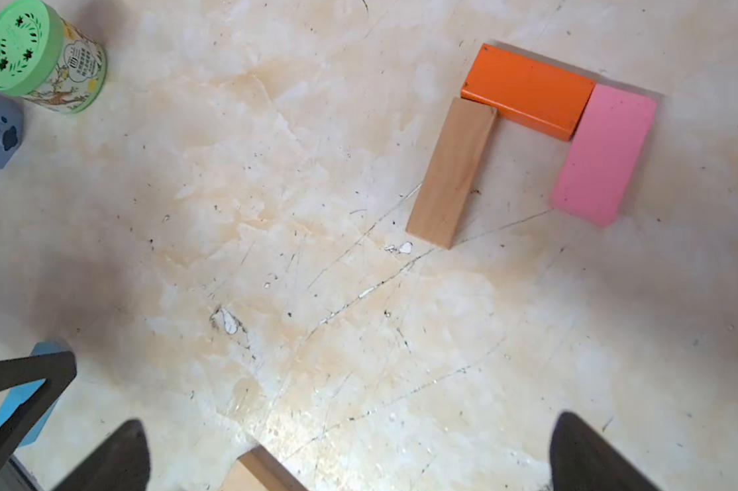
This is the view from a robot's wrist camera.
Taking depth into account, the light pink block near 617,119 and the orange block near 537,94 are 3.8 cm apart.
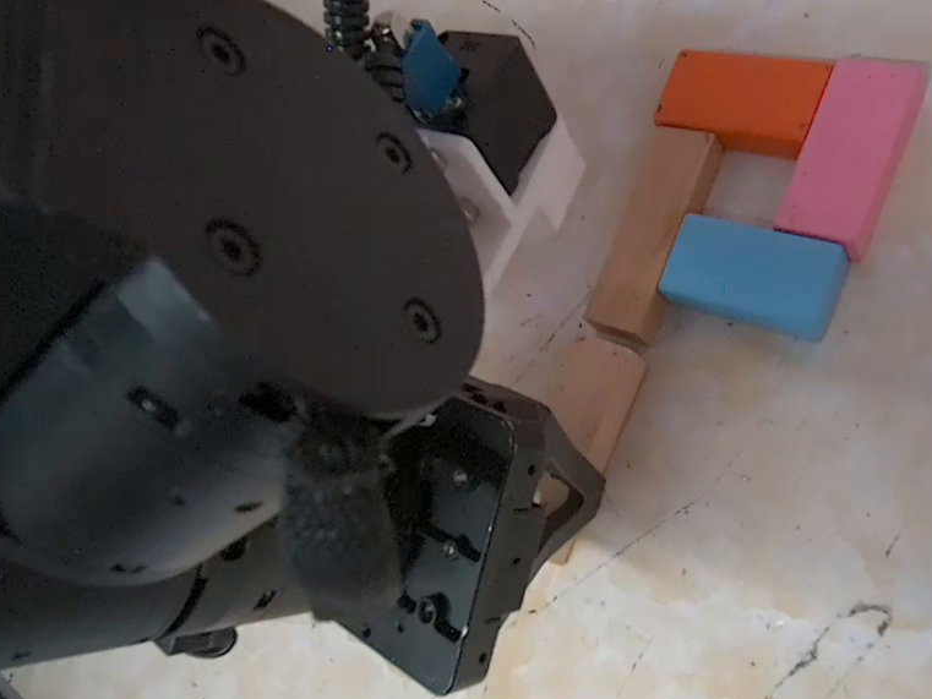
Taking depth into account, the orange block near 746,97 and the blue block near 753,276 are 6.6 cm apart.
